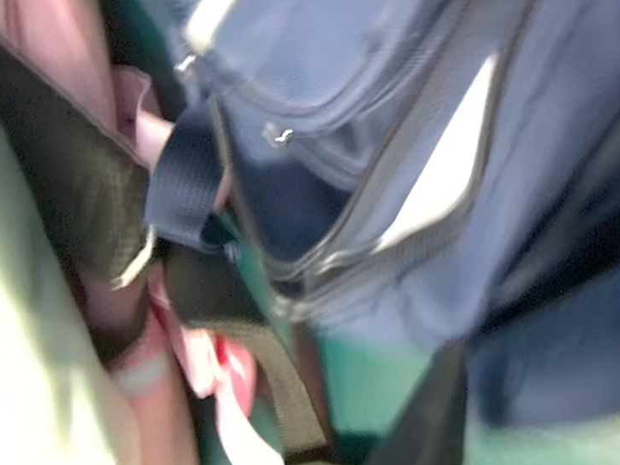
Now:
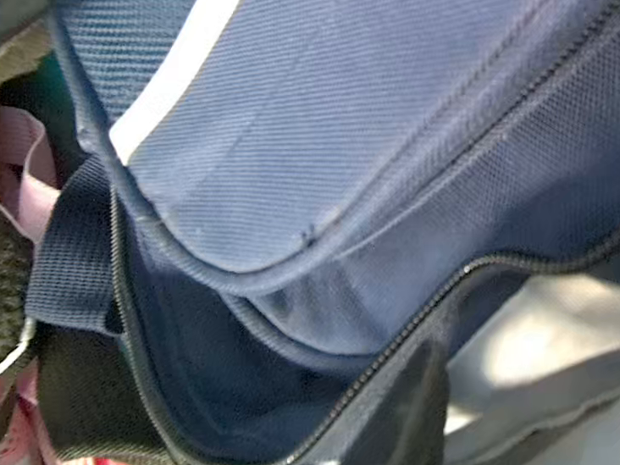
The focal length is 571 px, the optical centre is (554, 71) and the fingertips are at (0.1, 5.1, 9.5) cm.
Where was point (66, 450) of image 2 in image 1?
[189, 322]
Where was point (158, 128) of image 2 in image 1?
[232, 6]
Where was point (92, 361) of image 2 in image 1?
[204, 269]
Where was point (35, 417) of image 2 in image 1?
[167, 321]
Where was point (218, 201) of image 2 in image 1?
[291, 54]
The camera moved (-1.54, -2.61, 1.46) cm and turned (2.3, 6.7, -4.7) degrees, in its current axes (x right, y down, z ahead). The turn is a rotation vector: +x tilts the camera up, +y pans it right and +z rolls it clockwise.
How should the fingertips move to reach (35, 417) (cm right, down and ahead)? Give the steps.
In image 1: (167, 321)
Lens distortion: small
Without the rotation = (167, 321) rotated by (-2.3, -6.7, 4.7) degrees = (28, 335)
Shift in y = 335 - 417 = -82 px
Pixels from centre = 335 - 71 = 264 px
Depth = (focal length · move down - pixels from centre · move ahead) / shift = (571 · (-2.61) - 264 · 1.46) / (-82) = (-1490.31 - 385.44) / (-82) = -1875.75 / (-82) = 22.9 cm
Right of the camera ≈ -20.9 cm
Down from the camera ≈ 13.0 cm
From the fingertips = (right, down, depth) - fingertips = (-20.9, 13.0, 22.9) - (0.1, 5.1, 9.5) = (-21.0, 7.9, 13.4) cm
Between the fingers? no
